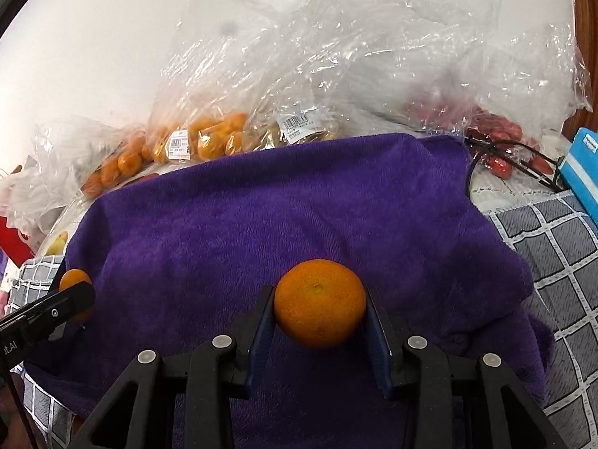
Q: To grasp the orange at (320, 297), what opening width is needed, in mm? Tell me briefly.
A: Looks like 38 mm.
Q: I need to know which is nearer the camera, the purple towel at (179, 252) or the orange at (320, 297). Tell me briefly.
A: The orange is nearer the lens.
